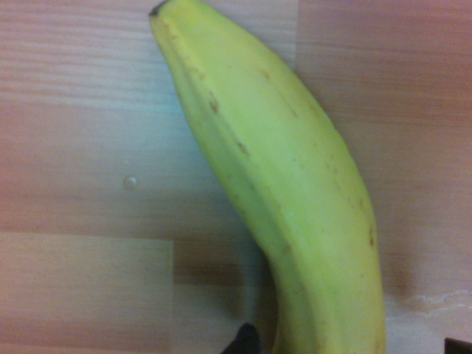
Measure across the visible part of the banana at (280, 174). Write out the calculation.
Real size: about 3.6 cm
Edges: (227, 195), (347, 149)
Size in the image = sqrt((347 - 227)^2 + (195 - 149)^2) = 129 px
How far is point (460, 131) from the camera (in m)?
0.14
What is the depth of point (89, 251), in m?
0.15
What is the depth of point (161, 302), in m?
0.16
